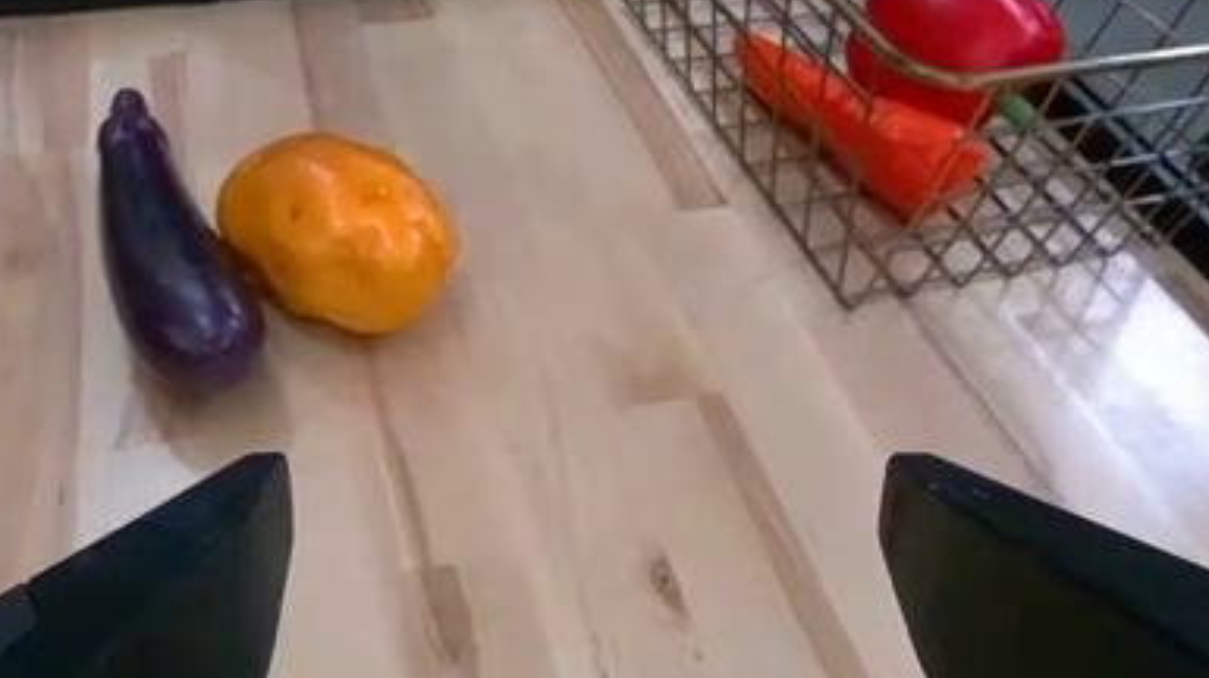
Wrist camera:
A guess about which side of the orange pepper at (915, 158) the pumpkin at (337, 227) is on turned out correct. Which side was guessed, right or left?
left
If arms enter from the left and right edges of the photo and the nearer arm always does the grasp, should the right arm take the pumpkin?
no
